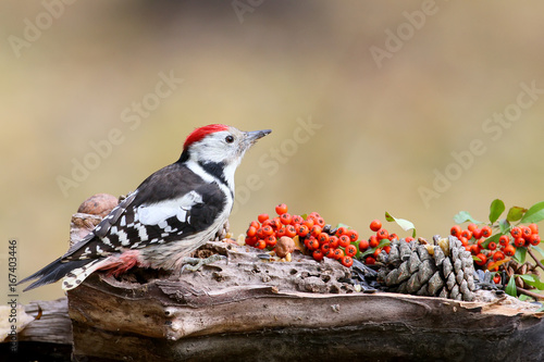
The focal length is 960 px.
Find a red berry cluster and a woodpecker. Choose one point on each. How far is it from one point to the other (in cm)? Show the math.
Red berry cluster: at (306, 233), depth ~ 72.0 cm
Woodpecker: at (161, 213), depth ~ 67.3 cm
Difference in the image plane ~ 10.4 cm
Depth difference = 72.0 - 67.3 = 4.7 cm
Straight-line distance = sqrt(difference in the image plane**2 + depth difference**2) = sqrt(10.4**2 + 4.7**2) = 11.4 cm
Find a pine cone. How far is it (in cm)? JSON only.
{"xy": [429, 269], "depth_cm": 65.3}
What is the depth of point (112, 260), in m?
0.66
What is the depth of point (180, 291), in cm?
63.8
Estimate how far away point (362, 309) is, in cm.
63.5
